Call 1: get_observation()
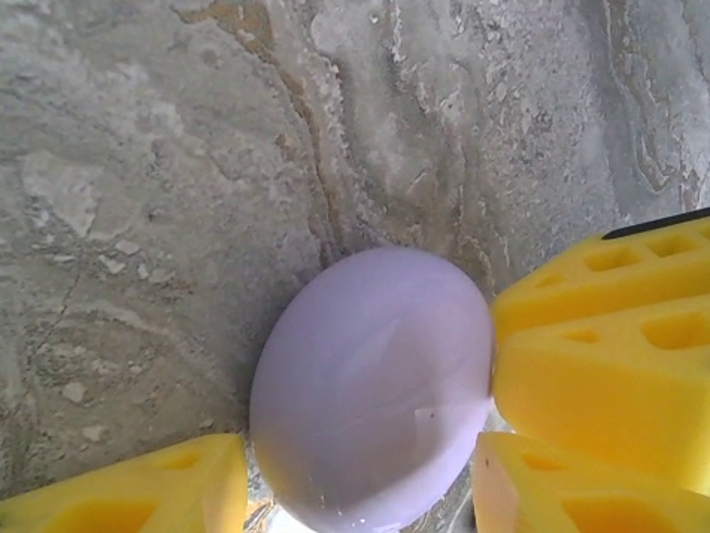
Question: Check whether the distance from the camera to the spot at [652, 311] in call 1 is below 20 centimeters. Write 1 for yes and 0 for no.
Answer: 1

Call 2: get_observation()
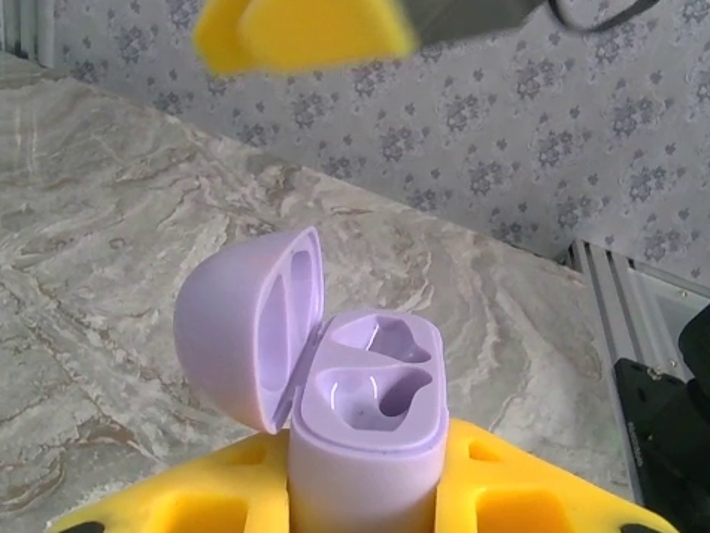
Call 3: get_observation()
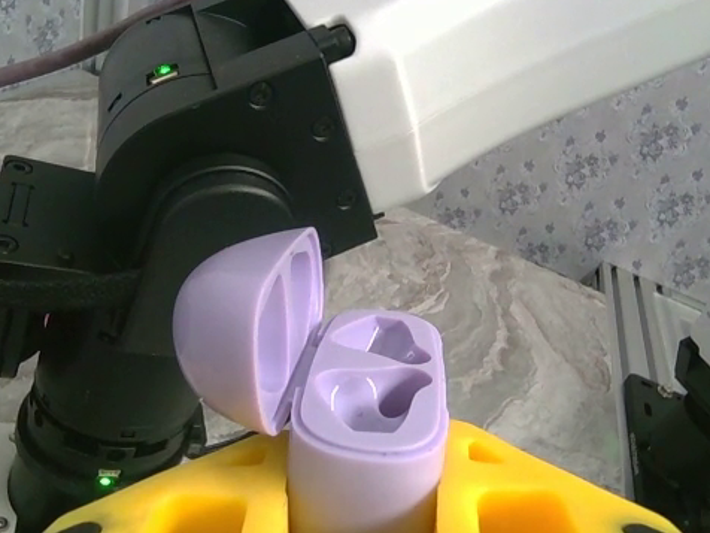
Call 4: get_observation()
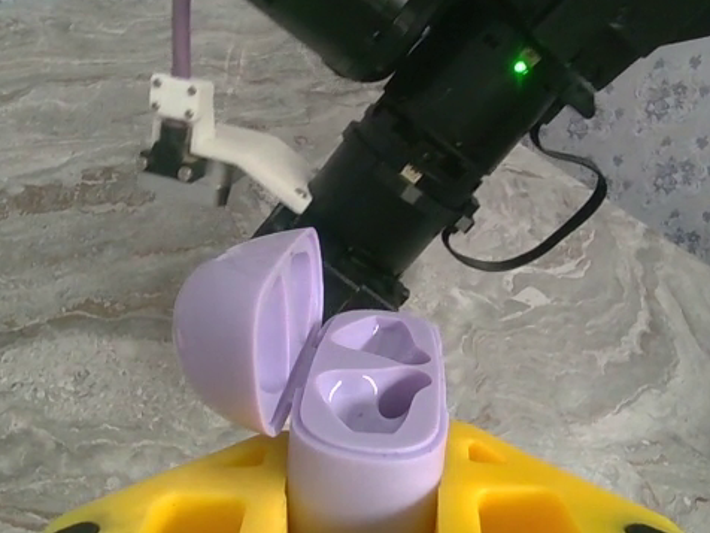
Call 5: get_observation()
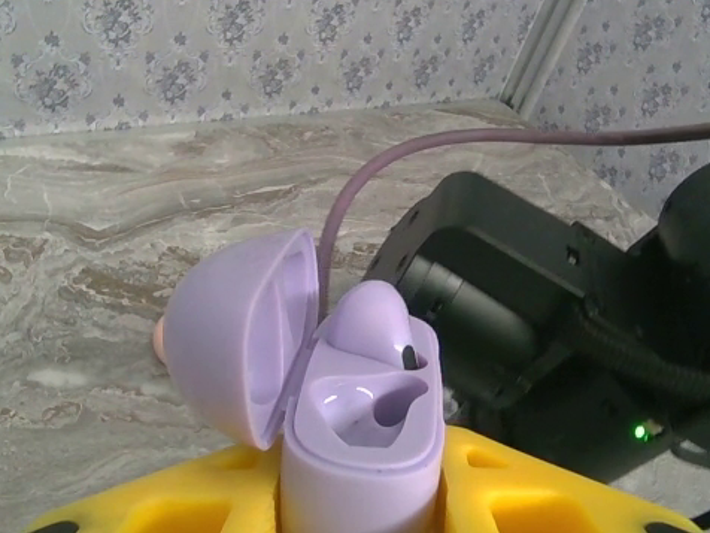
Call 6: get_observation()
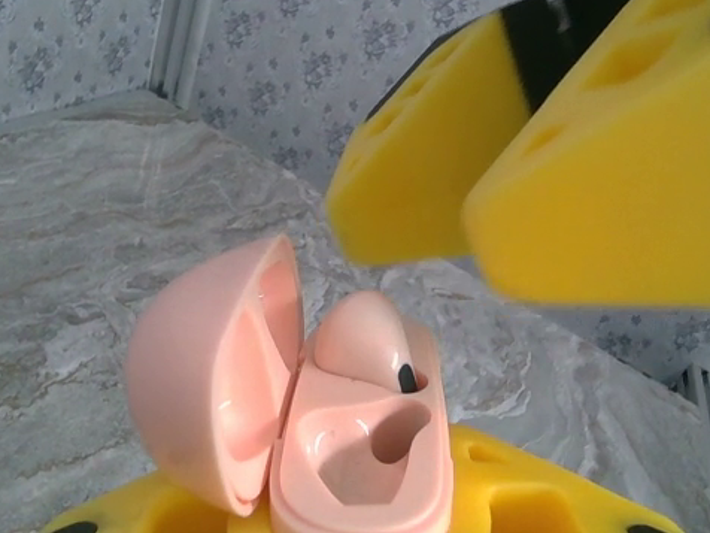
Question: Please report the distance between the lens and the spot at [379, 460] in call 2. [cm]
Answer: The picture puts the spot at [379, 460] in call 2 at a depth of 6.7 centimeters.

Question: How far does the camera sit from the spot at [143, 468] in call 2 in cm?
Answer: The camera's distance to the spot at [143, 468] in call 2 comes out to 33.7 centimeters.

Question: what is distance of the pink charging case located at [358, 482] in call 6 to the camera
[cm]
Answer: The pink charging case located at [358, 482] in call 6 is at a depth of 7.1 centimeters.

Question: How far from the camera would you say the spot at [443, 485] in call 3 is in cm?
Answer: The spot at [443, 485] in call 3 lies at roughly 7.3 centimeters from the camera.

